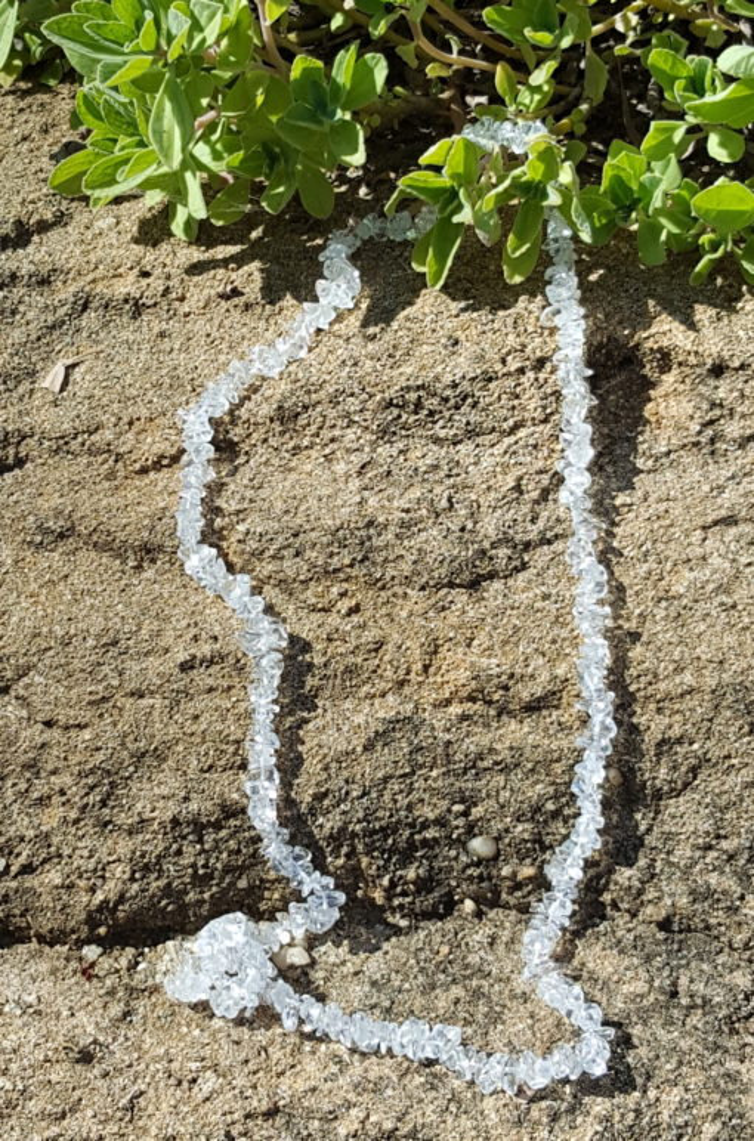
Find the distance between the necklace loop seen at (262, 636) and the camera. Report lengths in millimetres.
Estimated at 619 mm.
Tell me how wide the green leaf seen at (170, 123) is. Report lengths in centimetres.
1.3 cm or so.
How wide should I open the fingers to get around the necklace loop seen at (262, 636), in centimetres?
It measures about 11.1 cm.
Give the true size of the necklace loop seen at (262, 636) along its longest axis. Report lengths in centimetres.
Maybe 29.1 cm.
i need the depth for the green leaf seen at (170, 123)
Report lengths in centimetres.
About 59.7 cm.
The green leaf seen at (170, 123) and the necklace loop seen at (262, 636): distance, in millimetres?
That's roughly 163 mm.
